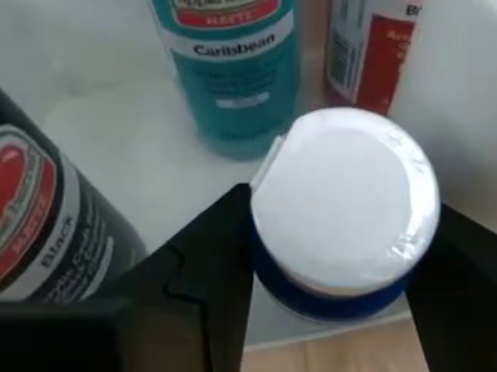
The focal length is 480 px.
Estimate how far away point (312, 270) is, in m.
0.07
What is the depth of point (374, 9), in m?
0.16
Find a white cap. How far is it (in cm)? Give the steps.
Pixel: (344, 202)
Edge pixels: (280, 138), (410, 268)
Size in the image = sqrt((410 - 280)**2 + (268 - 138)**2) = 184 px
Real size ~ 2.7 cm
Distance from the camera = focal length * real size / size in the image = 480 * 2.7 / 184 = 7.0 cm
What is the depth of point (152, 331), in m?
0.04
